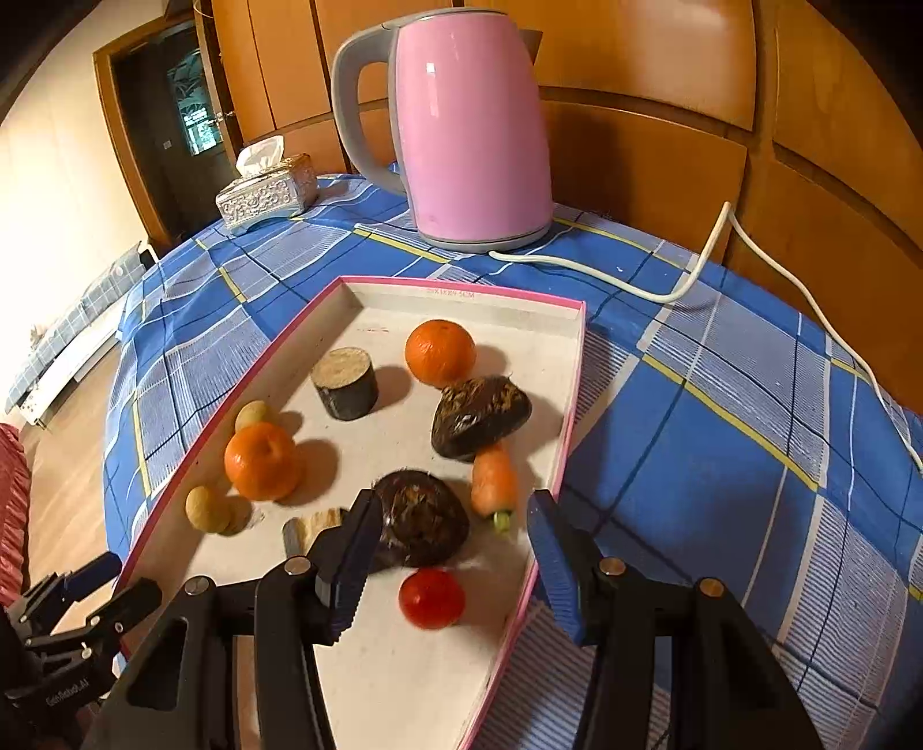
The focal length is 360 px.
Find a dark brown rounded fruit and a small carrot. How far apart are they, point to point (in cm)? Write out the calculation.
Dark brown rounded fruit: pixel (424, 517), depth ≈ 13.5 cm
Small carrot: pixel (494, 482), depth ≈ 14.6 cm
Offset across the image ≈ 3.1 cm
Depth offset = 14.6 − 13.5 = 1.1 cm
Straight-line distance = √(offset across the image² + depth offset²) = √(3.1² + 1.1²) = 3.3 cm
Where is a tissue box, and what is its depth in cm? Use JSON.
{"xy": [269, 188], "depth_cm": 46.3}
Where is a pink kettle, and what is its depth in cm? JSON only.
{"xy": [473, 127], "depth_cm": 22.2}
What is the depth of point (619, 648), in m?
0.047
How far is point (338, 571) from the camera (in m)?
0.071
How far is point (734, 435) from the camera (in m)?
0.169
